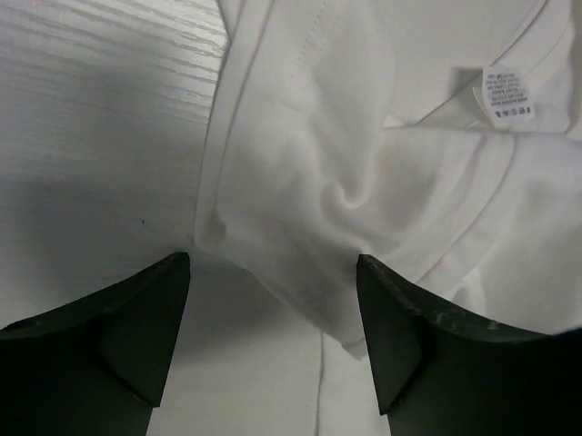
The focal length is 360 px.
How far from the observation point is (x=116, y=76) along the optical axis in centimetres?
11.7

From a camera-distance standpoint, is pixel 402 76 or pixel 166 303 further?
pixel 402 76

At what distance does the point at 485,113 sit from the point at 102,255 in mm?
186

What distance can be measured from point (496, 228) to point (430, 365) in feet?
0.324

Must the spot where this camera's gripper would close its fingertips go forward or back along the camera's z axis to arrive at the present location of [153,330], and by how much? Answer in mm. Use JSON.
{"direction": "back", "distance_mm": 38}

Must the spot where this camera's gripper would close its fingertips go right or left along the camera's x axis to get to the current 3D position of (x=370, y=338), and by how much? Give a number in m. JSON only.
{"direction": "right", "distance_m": 0.036}

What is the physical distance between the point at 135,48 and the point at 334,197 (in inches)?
3.49

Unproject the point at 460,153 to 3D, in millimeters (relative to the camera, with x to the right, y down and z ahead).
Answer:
(66, -26, 133)

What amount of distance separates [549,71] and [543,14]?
0.094 ft

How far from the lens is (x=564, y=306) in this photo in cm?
15.9

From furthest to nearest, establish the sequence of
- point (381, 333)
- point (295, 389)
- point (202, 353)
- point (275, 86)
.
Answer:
point (295, 389) → point (202, 353) → point (275, 86) → point (381, 333)

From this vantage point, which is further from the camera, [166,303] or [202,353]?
[202,353]

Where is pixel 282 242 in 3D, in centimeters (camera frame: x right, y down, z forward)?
(-0.1, 0.9, 15.0)

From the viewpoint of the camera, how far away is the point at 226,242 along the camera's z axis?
0.153 m

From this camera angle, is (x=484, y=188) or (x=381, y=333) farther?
(x=484, y=188)

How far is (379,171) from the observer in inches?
5.59

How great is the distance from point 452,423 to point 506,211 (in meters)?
0.104

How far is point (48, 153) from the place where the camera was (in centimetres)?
11.9

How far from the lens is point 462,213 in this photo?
0.139m

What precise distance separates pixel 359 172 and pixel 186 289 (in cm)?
8.6

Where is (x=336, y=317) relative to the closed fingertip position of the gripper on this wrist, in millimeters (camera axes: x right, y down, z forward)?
(28, 26, 9)

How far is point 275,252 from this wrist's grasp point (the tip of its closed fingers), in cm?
0.5

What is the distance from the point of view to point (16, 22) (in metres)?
0.104

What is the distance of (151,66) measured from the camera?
0.120m

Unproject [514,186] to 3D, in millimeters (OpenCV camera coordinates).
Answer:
(89, -14, 137)

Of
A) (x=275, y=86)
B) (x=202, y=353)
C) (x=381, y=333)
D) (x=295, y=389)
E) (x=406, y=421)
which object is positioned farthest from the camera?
(x=295, y=389)

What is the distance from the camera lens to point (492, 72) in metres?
0.169
